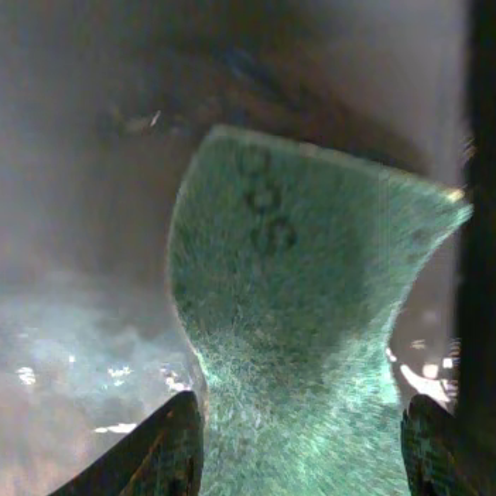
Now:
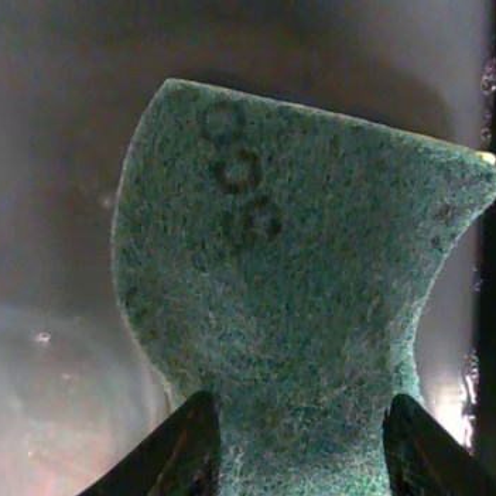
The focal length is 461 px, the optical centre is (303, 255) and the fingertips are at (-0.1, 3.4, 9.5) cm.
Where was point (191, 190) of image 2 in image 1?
[229, 211]
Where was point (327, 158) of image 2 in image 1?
[332, 190]
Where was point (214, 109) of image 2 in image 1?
[248, 152]
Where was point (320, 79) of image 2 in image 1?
[331, 132]
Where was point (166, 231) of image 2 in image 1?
[208, 241]
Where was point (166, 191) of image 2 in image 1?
[210, 211]
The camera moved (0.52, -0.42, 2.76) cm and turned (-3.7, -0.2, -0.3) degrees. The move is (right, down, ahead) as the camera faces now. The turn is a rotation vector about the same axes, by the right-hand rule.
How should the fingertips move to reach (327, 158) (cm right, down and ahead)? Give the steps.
Same point in image 1: (332, 190)
Lens distortion: small
Without the rotation = (332, 190) rotated by (3.7, 0.2, 0.3) degrees = (334, 159)
Disparity in x = 334 − 327 = 7 px, too small to triangulate
Estimated depth ≈ 9.9 cm
Right of the camera = (x − centre x) × depth / focal length = (327 − 303) × 9.9 / 461 = 0.5 cm
Down from the camera = (y − centre y) × depth / focal length = (158 − 255) × 9.9 / 461 = -2.1 cm
Offset = (right, down, depth) − fingertips = (0.5, -2.1, 9.9) − (-0.1, 3.4, 9.5) = (0.6, -5.5, 0.4) cm
Between the fingers? no
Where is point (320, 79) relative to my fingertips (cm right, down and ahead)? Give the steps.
Same point in image 1: (331, 132)
Lens distortion: small
Without the rotation = (331, 132) rotated by (3.7, 0.2, 0.3) degrees = (334, 100)
Disparity in y = 100 − 79 = 21 px
Pixels from centre = 100 − 255 = -155 px
Depth = (focal length × move down − pixels from centre × move ahead) / disparity = (461 × (-0.42) − (-155) × 2.76) / 21 = (-193.62 − (-427.8)) / 21 = 234.18 / 21 = 11.2 cm
Right of the camera = (x − centre x) × depth / focal length = (320 − 303) × 11.2 / 461 = 0.4 cm
Down from the camera = (y − centre y) × depth / focal length = (79 − 255) × 11.2 / 461 = -4.3 cm
Offset = (right, down, depth) − fingertips = (0.4, -4.3, 11.2) − (-0.1, 3.4, 9.5) = (0.5, -7.7, 1.7) cm
Between the fingers? no
